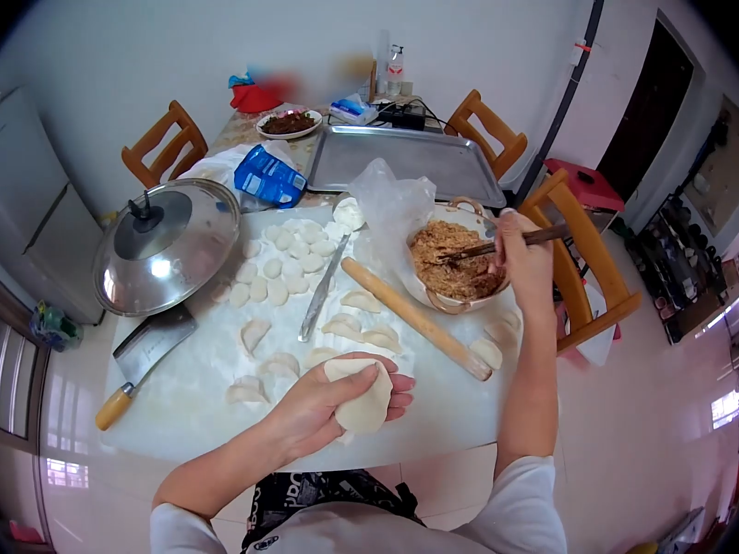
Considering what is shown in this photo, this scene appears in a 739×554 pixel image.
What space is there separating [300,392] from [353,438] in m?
0.138

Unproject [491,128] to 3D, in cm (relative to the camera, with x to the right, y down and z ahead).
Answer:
(42.6, -52.5, 83.4)

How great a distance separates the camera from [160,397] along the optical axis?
0.310 m

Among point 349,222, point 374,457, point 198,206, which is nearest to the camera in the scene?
point 374,457

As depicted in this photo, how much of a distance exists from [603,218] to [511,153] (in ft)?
3.200

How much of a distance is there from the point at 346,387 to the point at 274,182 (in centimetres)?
45.9

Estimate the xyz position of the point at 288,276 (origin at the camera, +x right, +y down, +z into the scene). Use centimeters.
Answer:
(-13.1, -0.1, 45.0)

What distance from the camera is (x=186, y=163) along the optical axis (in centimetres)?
98.1

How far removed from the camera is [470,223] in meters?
0.477

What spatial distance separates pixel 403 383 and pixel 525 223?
0.210 metres

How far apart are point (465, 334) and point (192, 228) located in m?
0.455

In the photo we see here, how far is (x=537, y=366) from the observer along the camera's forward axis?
0.267 m

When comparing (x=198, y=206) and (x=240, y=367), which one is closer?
(x=240, y=367)

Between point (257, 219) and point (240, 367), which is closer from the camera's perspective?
point (240, 367)

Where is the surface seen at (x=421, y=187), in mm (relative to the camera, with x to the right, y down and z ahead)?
(74, -129, 390)

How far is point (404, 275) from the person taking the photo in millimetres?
383

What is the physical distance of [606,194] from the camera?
1102 millimetres

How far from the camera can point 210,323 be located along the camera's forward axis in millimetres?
395

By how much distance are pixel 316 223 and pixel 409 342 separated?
0.280 meters

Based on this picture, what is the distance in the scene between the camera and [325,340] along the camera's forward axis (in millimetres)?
398

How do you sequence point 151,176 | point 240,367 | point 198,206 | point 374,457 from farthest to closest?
point 151,176 → point 198,206 → point 240,367 → point 374,457

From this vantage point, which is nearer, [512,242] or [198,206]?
[512,242]

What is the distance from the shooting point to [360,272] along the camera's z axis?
0.446 m
